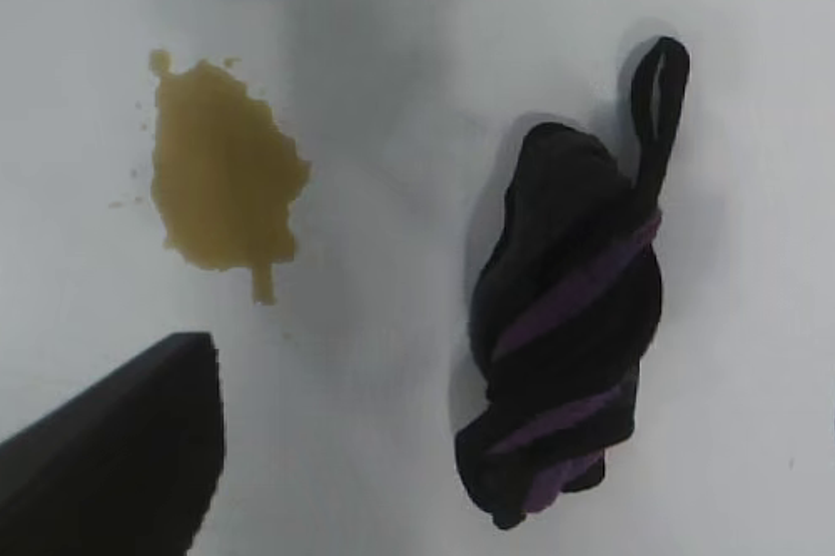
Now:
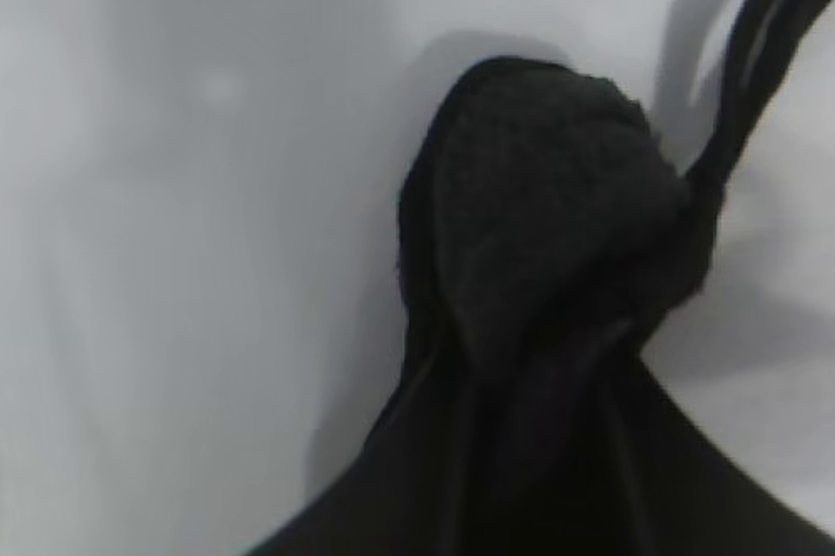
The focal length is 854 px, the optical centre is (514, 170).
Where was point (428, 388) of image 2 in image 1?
on the gripper
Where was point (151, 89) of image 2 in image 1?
out of view
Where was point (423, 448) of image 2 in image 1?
on the gripper
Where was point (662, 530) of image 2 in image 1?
on the gripper
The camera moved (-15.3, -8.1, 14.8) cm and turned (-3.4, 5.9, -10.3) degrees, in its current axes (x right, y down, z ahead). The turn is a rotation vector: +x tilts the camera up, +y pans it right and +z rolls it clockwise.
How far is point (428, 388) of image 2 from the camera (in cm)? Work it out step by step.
In image 1: it moves with the camera, so can't triangulate
Estimated depth ≈ 9.9 cm
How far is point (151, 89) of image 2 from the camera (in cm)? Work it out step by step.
In image 1: out of view, so can't triangulate
Estimated depth ≈ 15.0 cm
